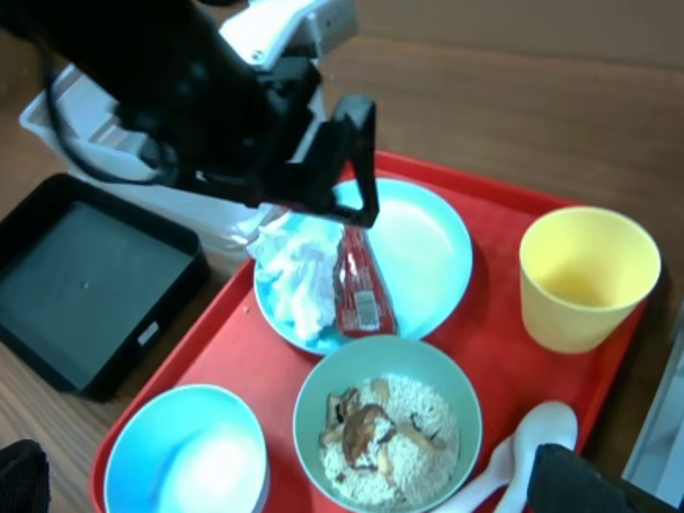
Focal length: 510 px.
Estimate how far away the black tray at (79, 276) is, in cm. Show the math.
Physical span ≈ 18.9 cm
Opposite edges: (14, 352), (135, 206)
Span in the image = √((135 - 14)² + (352 - 206)²) = 190 px
Depth = focal length · physical span / span in the image = 510 · 18.9 / 190 = 50.7 cm
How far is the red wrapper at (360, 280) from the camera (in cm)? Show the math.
Physical span ≈ 3.9 cm
Opposite edges: (334, 282), (381, 280)
Span in the image = √((381 - 334)² + (282 - 280)²) = 47 px
Depth = focal length · physical span / span in the image = 510 · 3.9 / 47 = 42.3 cm
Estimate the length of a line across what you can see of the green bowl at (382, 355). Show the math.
Physical span ≈ 12.0 cm
Opposite edges: (294, 427), (480, 427)
Span in the image = 480 - 294 = 186 px
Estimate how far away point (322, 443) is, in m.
0.359
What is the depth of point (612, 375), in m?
0.334
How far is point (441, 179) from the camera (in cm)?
47.6
